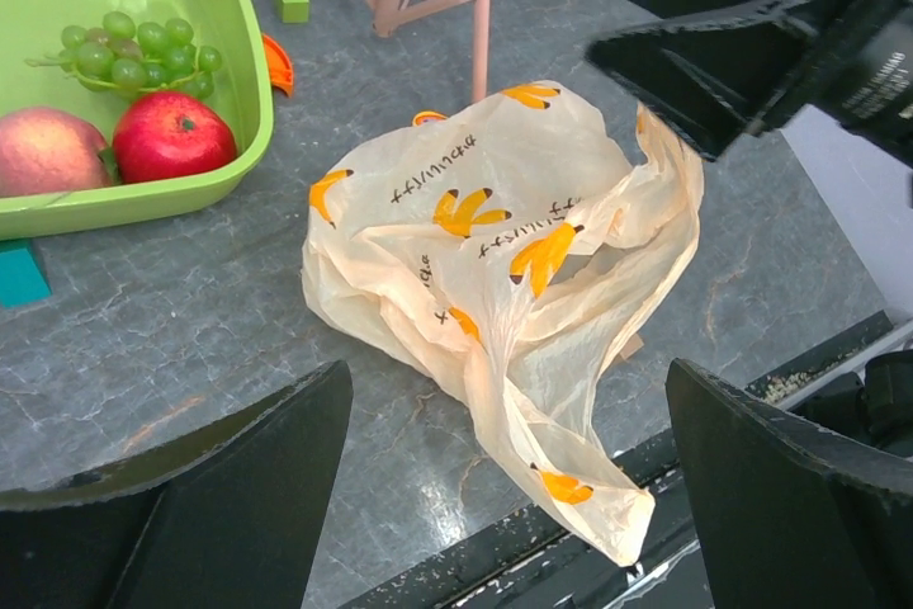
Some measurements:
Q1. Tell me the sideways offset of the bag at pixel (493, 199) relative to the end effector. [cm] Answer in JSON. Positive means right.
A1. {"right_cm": -1.4}

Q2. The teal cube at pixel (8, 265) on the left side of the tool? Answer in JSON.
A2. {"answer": true}

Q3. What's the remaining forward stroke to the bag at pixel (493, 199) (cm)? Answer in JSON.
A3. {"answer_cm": 25.1}

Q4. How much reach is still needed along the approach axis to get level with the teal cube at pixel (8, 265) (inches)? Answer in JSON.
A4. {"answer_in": 6.3}

